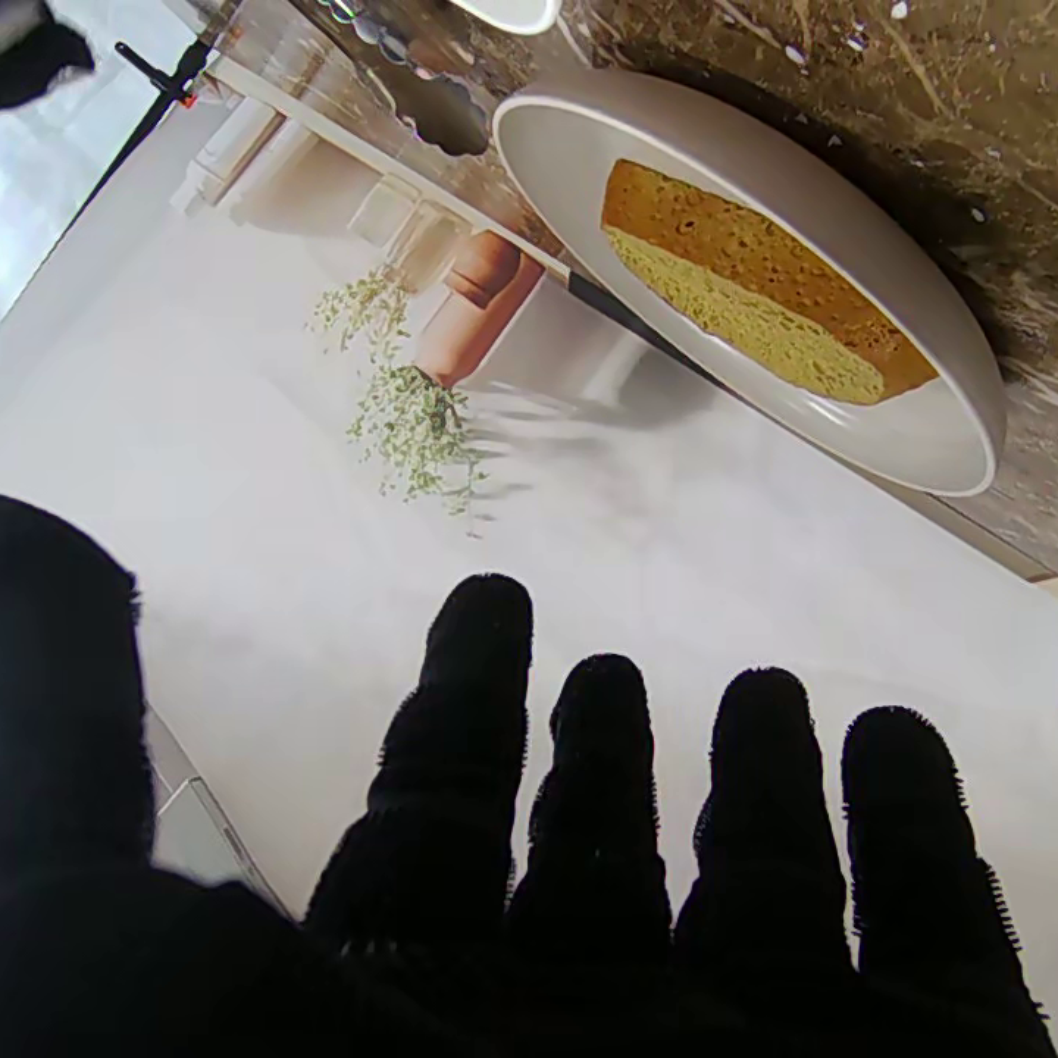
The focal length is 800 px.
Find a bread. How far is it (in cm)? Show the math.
Pixel: (717, 259)
Edge pixels: (606, 187), (908, 388)
Apparent size = √((908 - 606)² + (388 - 187)²) = 363 px
Physical size ≈ 15.1 cm
Distance from the camera = focal length · physical size / apparent size = 800 · 15.1 / 363 = 33.3 cm
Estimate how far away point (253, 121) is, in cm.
107.8
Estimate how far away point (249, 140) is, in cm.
107.0
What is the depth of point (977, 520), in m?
0.539
